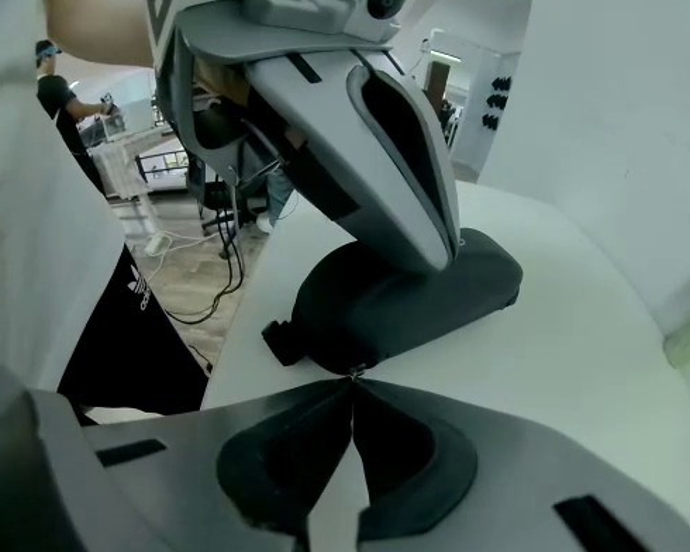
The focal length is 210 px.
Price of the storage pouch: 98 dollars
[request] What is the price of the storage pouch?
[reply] 98 dollars
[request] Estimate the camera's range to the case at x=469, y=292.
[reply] About 10.6 centimetres.
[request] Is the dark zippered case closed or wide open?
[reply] It looks closed.
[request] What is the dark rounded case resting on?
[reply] The dark rounded case is on a white table.
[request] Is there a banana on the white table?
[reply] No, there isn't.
